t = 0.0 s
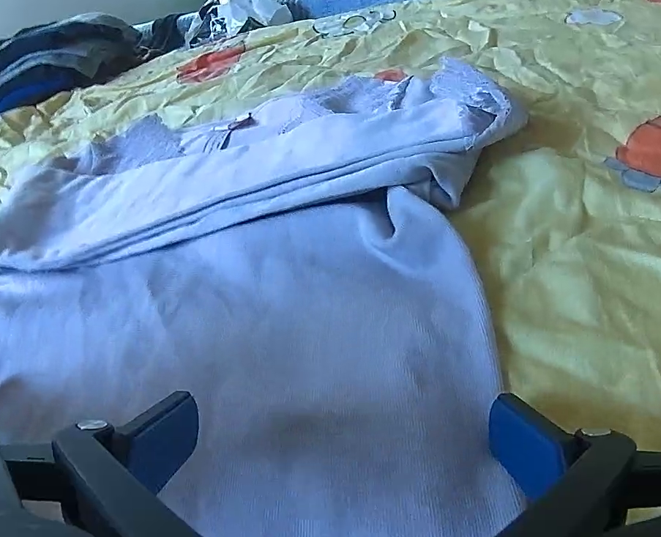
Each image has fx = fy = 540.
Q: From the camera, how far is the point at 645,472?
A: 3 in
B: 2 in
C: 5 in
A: A: 3 in
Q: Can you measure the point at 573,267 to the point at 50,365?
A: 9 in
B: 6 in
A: A: 9 in
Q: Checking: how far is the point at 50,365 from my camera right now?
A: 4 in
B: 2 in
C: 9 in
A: C: 9 in
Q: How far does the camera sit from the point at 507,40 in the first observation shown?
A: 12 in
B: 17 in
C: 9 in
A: B: 17 in
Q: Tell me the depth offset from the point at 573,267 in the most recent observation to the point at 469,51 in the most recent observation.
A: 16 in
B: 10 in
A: B: 10 in
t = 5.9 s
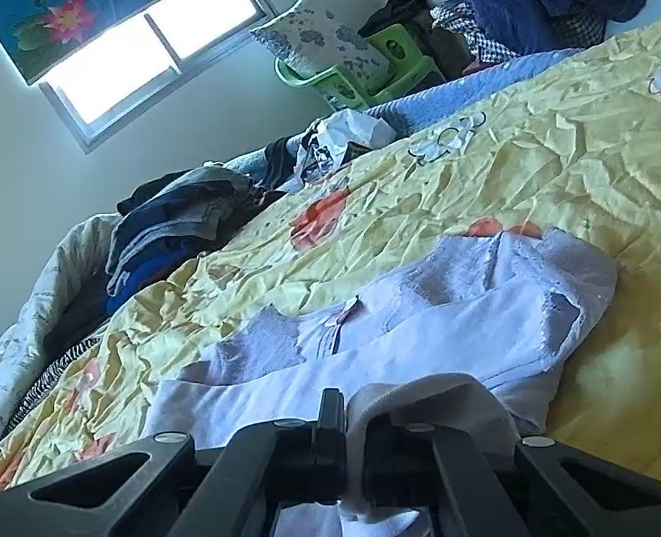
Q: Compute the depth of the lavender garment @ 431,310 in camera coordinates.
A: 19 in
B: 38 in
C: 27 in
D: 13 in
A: D: 13 in
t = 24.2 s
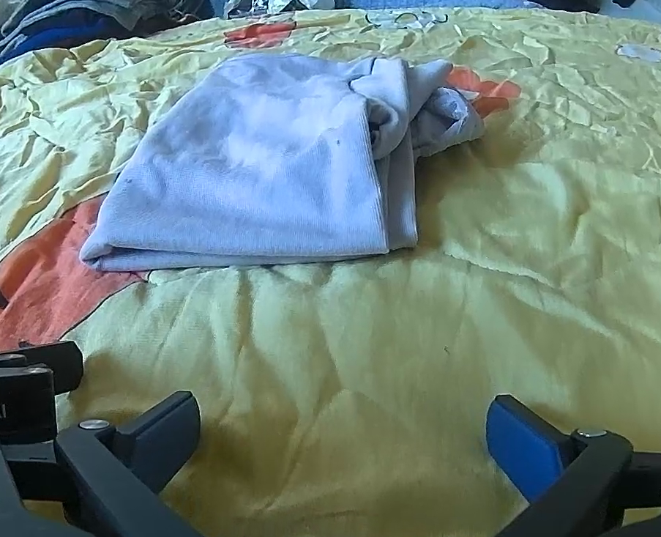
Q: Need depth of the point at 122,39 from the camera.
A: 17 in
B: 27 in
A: B: 27 in
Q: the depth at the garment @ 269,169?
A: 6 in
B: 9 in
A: B: 9 in
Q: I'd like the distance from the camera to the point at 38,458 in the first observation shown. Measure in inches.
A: 3 in
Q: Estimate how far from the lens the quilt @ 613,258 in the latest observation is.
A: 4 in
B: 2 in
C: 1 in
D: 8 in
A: D: 8 in
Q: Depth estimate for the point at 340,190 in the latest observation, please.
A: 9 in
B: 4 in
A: A: 9 in
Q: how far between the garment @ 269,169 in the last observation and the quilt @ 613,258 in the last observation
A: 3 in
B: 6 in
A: B: 6 in
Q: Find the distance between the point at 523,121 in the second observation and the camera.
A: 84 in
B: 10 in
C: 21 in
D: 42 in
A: C: 21 in
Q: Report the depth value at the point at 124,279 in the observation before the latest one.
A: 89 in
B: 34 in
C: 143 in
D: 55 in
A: B: 34 in
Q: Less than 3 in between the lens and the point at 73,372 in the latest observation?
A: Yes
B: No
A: B: No
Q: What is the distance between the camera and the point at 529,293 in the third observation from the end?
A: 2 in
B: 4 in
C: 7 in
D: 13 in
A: C: 7 in
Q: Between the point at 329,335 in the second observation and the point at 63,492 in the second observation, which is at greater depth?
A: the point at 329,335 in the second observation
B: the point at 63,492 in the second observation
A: A: the point at 329,335 in the second observation
